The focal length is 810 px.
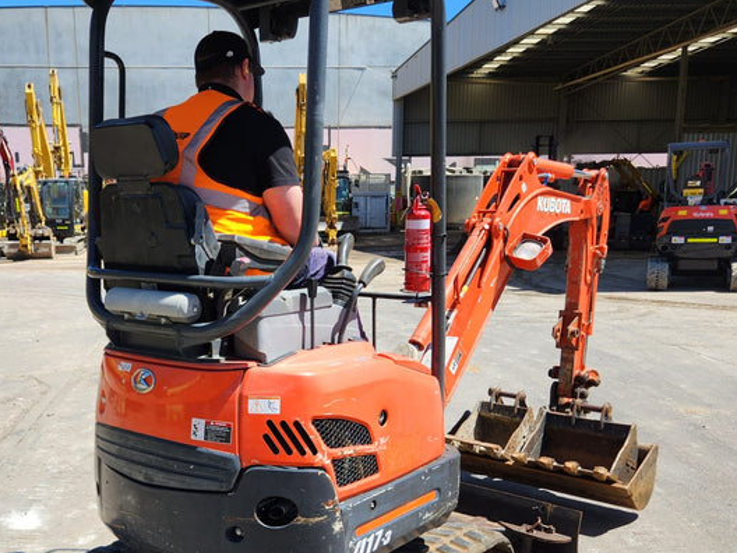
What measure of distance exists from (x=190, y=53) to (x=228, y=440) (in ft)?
133

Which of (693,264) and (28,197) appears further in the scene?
(28,197)

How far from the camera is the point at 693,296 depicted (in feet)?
50.2

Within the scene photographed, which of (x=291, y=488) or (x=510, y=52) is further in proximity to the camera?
(x=510, y=52)

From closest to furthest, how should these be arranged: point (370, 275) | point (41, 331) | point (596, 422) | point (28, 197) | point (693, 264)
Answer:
point (370, 275), point (596, 422), point (41, 331), point (693, 264), point (28, 197)

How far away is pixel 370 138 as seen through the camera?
44.3 m

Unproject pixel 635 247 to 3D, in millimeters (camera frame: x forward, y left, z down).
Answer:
(26588, -8161, -807)

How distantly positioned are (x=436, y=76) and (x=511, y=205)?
1.55m

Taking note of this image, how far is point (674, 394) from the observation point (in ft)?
26.6

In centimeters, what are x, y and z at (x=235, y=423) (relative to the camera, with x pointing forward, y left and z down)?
(274, 46, 51)

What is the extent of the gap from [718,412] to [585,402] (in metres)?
2.38

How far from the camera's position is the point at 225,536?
276cm

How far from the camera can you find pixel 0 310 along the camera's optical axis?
13.5 meters

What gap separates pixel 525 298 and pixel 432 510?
481 inches

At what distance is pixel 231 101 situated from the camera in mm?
3005

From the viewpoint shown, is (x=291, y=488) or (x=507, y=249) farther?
(x=507, y=249)

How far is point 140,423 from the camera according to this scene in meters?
2.94

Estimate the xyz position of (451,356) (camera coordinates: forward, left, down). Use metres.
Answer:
(4.38, -0.43, 0.43)

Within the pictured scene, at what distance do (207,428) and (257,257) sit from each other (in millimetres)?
626

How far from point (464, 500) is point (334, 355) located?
211cm

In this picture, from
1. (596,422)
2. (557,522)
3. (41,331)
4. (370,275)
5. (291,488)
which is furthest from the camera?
(41,331)

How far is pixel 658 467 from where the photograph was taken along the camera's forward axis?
19.9ft

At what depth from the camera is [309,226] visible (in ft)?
9.03
